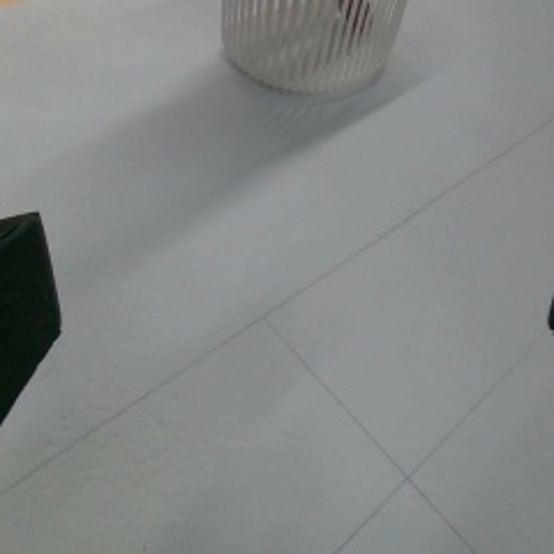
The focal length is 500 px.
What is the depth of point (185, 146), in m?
0.29
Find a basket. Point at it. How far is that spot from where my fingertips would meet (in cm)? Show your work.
Where the fingertips would meet: at (294, 255), depth ≈ 10.8 cm
Basket: at (315, 40), depth ≈ 29.8 cm
Ahead = object depth − fingertip depth = 29.8 − 10.8 = 19.0 cm
Right of the fingertips ≈ 2.1 cm
Down from the fingertips ≈ -13.7 cm
Distance = √(ahead² + right² + down²) = √(19.0² + 2.1² + (-13.7)²) = 23.5 cm
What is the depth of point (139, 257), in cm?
24.7
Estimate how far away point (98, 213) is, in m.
0.26
